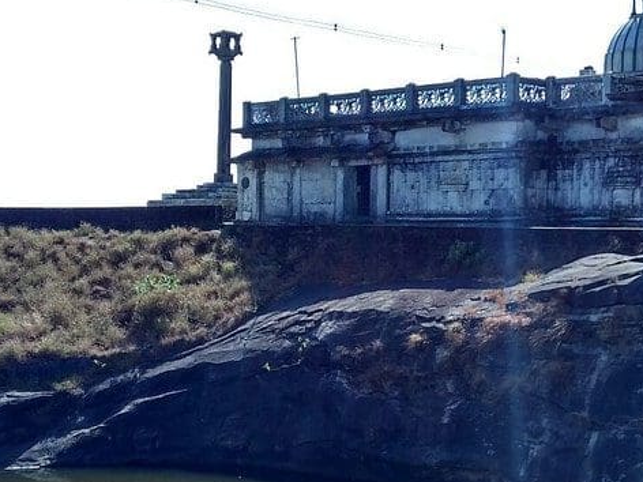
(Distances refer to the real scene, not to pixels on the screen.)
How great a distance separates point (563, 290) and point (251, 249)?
12295 mm

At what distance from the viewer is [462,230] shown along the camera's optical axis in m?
26.5

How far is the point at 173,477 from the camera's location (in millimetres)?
24147

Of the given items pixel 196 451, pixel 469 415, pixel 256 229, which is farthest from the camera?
pixel 256 229

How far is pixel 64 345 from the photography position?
2789cm

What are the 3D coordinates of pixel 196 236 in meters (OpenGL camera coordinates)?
(-3.62, 0.12, -32.76)

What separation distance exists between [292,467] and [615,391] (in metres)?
8.33

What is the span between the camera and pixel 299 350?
2523cm

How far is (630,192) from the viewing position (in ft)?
83.5

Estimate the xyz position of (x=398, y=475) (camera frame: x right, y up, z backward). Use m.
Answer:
(1.58, -4.83, -22.37)

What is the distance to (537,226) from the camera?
2543 cm

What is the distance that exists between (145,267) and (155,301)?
2.83m

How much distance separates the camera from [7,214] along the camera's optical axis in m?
34.5

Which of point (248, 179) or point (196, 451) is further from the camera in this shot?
point (248, 179)

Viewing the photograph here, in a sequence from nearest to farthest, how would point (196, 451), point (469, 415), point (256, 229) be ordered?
point (469, 415), point (196, 451), point (256, 229)

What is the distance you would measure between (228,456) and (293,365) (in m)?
2.55

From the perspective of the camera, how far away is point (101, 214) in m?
34.5

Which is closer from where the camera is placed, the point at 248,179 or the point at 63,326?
the point at 63,326

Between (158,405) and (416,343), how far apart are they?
6769 mm

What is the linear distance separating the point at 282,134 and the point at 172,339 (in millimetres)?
7987

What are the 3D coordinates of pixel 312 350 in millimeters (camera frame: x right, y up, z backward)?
(-195, -2478, -24875)

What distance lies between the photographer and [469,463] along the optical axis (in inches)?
827

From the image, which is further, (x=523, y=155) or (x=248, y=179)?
(x=248, y=179)
